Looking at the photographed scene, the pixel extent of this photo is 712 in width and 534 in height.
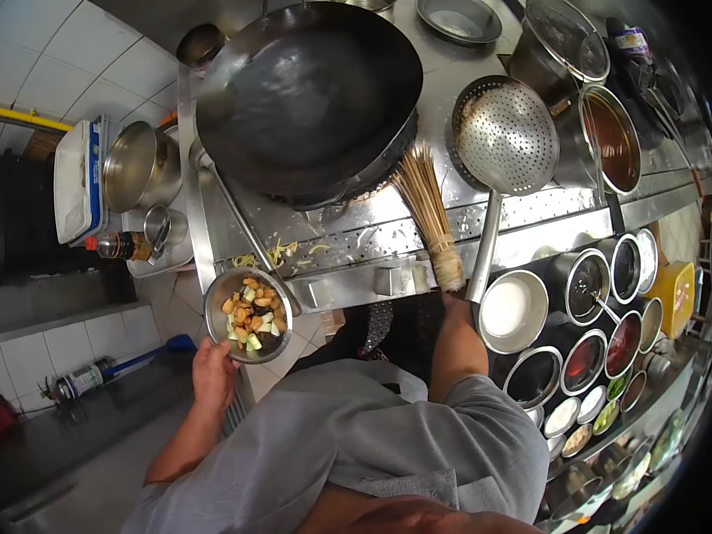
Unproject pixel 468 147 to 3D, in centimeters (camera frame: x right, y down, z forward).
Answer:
(24.4, -24.2, 49.7)

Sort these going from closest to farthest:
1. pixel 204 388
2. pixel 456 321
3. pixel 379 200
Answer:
pixel 204 388
pixel 456 321
pixel 379 200

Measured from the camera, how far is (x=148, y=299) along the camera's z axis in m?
1.461

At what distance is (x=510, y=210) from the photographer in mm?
556

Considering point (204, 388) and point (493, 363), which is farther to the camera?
point (493, 363)

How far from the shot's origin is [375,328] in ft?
4.288

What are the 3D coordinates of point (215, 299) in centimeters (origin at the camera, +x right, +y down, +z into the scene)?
(-23.6, 5.7, 41.7)

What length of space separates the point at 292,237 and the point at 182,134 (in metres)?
0.448

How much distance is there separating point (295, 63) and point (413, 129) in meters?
0.305

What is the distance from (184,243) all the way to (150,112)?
2.505 ft

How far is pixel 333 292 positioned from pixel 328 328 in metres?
0.833

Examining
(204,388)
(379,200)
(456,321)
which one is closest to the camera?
(204,388)

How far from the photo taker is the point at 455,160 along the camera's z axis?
554 millimetres

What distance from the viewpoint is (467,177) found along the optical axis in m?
0.558

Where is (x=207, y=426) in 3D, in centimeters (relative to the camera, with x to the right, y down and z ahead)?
(-21.8, 25.4, 32.4)

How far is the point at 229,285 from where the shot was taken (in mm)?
430

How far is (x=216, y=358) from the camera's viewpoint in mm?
360

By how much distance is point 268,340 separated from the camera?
0.410 metres

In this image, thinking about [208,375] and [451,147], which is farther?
[451,147]

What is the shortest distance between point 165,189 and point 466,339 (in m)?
0.828

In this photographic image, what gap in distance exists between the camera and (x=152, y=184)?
54.8 centimetres

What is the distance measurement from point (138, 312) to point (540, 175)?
203.9cm

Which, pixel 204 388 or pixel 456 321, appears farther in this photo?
pixel 456 321
